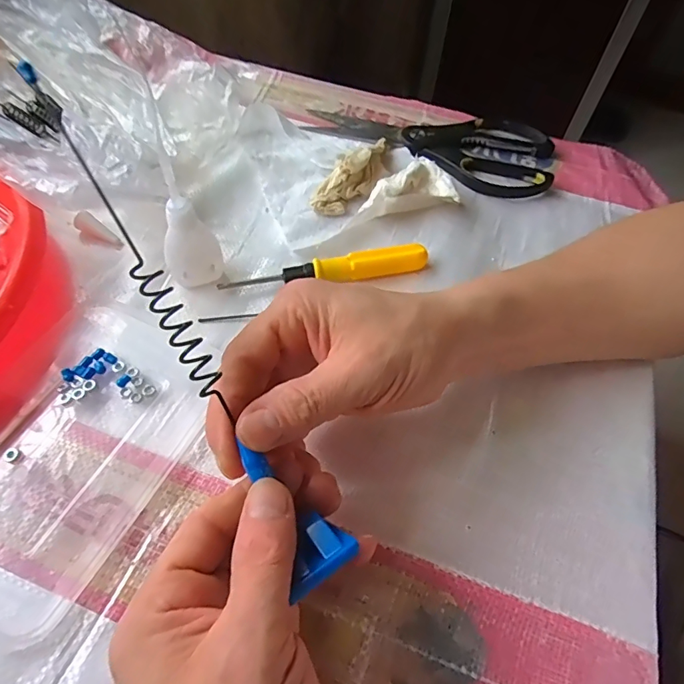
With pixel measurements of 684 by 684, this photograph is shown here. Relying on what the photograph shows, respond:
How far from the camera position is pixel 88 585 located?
220 millimetres

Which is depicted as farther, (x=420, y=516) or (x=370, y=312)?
(x=420, y=516)

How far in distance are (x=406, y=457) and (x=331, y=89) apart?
383mm

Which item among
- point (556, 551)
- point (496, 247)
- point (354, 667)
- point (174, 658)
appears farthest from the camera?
point (496, 247)

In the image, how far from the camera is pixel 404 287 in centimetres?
32.6

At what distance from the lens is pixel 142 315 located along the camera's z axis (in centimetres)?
29.8

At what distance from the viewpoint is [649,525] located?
242 millimetres

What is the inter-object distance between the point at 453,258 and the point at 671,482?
1341 millimetres

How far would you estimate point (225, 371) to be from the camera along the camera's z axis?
0.653 ft

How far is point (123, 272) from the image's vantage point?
1.071 feet

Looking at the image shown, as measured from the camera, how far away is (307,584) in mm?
169

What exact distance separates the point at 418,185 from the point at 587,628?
0.295 meters

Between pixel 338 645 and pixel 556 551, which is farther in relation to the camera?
pixel 556 551

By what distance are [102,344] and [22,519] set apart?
0.341ft

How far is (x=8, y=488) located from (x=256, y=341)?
157mm

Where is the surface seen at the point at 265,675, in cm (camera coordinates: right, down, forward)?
(-2.2, 9.8, 13.6)

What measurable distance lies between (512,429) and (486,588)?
0.295ft

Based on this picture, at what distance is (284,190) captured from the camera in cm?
37.8

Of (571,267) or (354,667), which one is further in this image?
(571,267)

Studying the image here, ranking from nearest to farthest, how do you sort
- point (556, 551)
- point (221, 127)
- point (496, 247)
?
1. point (556, 551)
2. point (496, 247)
3. point (221, 127)

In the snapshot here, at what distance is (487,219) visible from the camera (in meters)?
0.373

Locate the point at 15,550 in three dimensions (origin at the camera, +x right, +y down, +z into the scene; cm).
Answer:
(-15.8, 10.1, 22.5)

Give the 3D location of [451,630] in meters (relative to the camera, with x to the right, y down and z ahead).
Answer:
(0.050, 0.132, 0.212)
